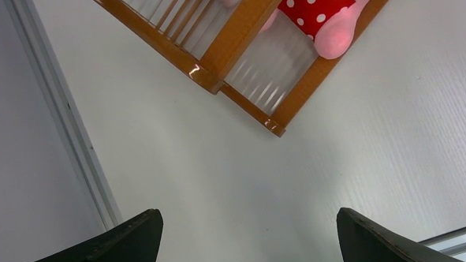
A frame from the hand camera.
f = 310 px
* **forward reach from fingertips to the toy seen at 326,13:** 20.9 cm
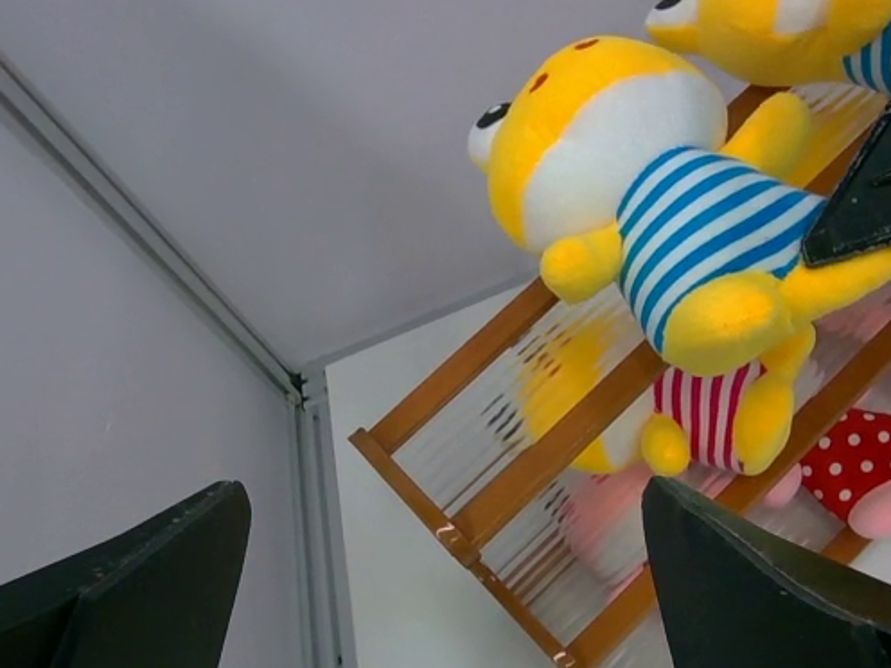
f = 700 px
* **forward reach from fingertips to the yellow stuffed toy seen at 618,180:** 18.9 cm
